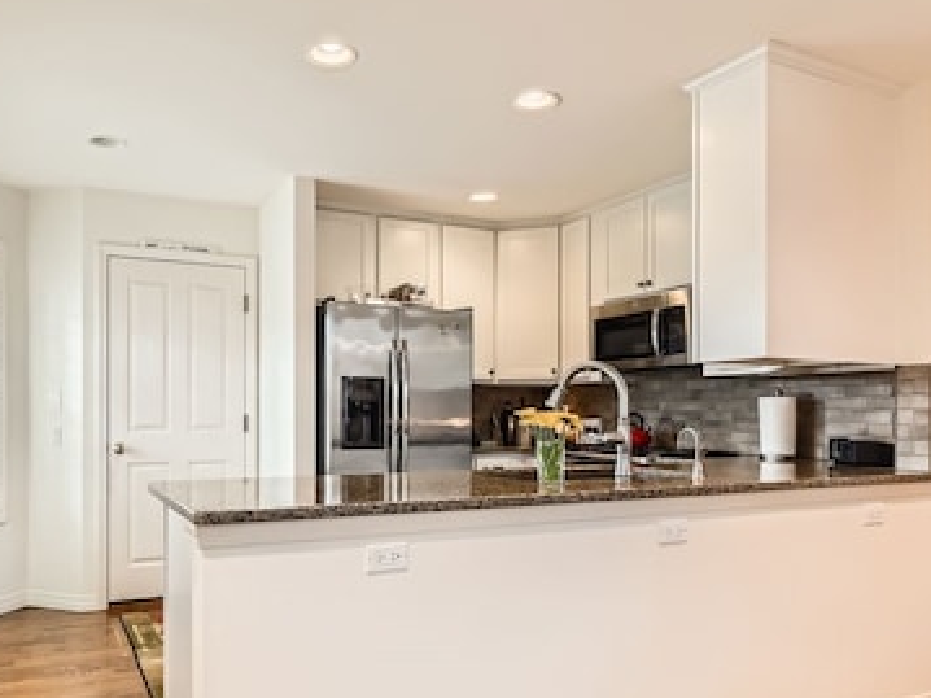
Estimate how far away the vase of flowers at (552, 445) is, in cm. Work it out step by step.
Endpoints: (548, 408), (548, 492)
Real size ≈ 27.1 cm
Size in the image = 492 - 408 = 84 px
Focal length ≈ 770 px
Depth = focal length × real size / size in the image = 770 × 27.1 / 84 = 248.4 cm
